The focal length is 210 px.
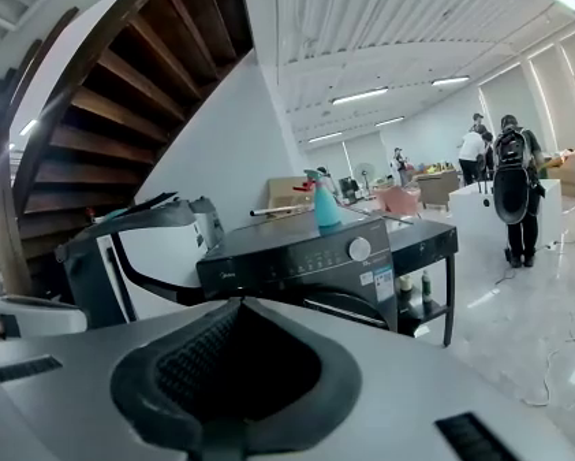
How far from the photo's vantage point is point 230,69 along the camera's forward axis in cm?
161.8

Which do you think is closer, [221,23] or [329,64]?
[221,23]

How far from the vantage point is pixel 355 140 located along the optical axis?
209.65 inches

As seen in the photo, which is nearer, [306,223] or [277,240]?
[277,240]

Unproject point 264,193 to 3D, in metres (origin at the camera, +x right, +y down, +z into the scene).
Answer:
(-0.222, -0.359, 1.989)

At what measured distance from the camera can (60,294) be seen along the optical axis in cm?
106.0

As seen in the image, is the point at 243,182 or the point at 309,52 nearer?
the point at 243,182

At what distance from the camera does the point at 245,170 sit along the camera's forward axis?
191.2 centimetres

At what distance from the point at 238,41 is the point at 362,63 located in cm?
215.5

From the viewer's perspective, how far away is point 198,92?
1581 millimetres

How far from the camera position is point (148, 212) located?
29.36 inches

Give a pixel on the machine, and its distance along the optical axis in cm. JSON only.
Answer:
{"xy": [309, 255], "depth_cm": 59.4}

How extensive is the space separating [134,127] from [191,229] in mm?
1053

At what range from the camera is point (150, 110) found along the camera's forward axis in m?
1.26

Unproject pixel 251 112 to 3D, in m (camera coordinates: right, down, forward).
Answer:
(-0.320, -1.173, 1.829)

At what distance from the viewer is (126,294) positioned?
2.243 feet

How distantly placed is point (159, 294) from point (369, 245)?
2.581 feet

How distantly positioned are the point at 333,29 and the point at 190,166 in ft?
7.63
